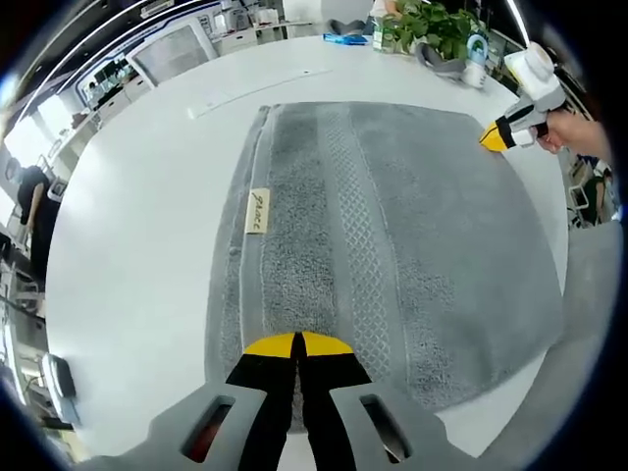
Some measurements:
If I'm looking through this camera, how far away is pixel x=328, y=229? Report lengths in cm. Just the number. 14
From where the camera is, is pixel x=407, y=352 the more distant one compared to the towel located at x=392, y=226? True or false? false
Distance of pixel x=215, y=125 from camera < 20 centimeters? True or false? false
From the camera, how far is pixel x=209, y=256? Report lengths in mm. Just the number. 151
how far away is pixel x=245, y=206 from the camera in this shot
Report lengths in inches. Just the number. 6
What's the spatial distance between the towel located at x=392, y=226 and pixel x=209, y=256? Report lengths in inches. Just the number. 6
